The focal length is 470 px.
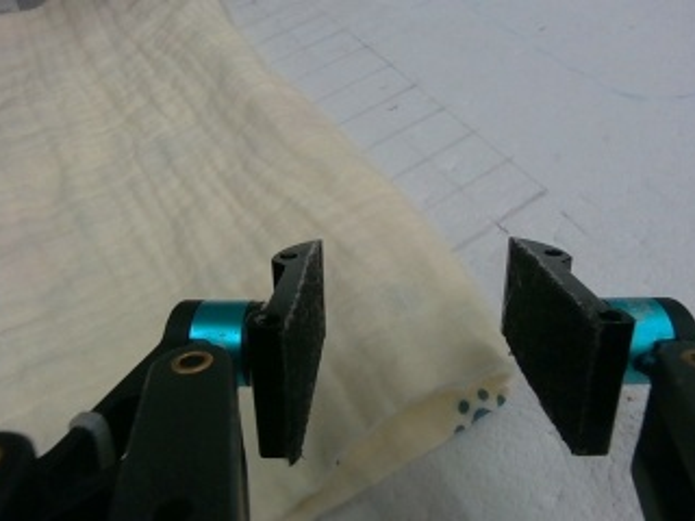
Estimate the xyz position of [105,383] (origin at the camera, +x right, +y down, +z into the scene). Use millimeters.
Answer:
(-74, 38, 148)

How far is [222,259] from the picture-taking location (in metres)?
0.169

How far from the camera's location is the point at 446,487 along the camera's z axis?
0.392 ft

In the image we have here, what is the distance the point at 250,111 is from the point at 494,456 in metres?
0.169

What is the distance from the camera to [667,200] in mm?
158

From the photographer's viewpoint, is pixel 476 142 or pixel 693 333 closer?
pixel 693 333

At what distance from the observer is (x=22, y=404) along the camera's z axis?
0.485 feet

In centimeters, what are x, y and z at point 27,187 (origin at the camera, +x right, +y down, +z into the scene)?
(-13.4, -3.1, 20.2)

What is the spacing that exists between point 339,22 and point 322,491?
0.219 m

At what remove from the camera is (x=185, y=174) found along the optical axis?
19.5 cm

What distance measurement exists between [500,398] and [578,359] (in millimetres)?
61

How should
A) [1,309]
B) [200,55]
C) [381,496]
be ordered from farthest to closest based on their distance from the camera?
[200,55] → [1,309] → [381,496]

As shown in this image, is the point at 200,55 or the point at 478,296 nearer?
the point at 478,296

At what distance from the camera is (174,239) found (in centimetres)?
17.7

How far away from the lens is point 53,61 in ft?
0.838

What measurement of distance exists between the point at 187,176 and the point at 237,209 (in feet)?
0.100

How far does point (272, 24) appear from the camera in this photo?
249 mm
